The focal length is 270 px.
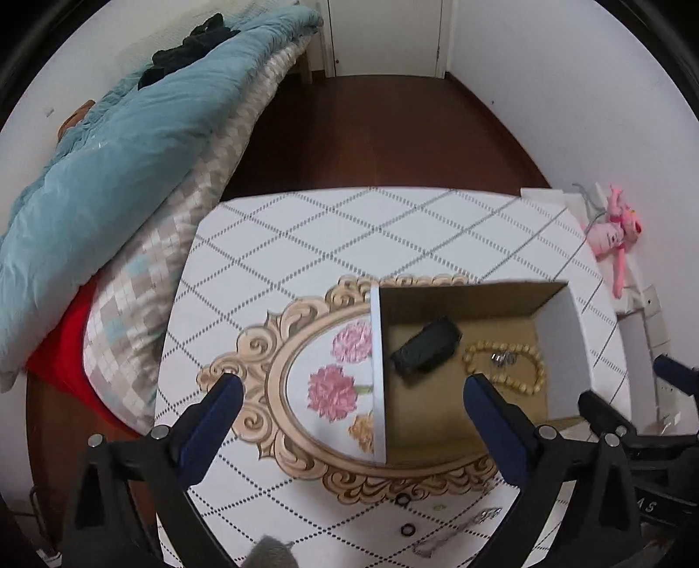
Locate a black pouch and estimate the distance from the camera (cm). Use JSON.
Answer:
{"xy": [426, 352], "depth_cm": 17.3}

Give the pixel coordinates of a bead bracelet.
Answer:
(507,365)

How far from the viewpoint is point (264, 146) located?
107.8 centimetres

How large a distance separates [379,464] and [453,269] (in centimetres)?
19.7

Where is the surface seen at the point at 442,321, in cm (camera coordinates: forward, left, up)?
(18.7, -6.6, -1.8)

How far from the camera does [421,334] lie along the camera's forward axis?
0.179 metres

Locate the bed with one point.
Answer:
(131, 175)

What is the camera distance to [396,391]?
0.690ft

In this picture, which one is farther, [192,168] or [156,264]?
[192,168]

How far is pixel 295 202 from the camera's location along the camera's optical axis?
30.8cm

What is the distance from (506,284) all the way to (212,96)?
0.512m

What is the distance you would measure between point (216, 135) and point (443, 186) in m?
0.803

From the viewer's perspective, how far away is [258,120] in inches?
47.69

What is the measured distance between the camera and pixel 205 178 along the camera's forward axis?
36.2 centimetres

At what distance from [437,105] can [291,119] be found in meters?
0.844

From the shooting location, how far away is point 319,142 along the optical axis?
1062 mm

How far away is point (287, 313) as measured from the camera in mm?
247

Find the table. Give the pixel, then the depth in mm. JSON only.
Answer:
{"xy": [306, 227], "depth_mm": 290}

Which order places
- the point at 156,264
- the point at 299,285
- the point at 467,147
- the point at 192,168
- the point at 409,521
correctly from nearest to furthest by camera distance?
the point at 409,521 < the point at 299,285 < the point at 156,264 < the point at 192,168 < the point at 467,147

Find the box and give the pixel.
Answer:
(463, 376)

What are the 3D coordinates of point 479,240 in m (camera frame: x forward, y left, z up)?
(0.274, -0.144, 0.064)

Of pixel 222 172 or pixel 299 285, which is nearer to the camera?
pixel 299 285
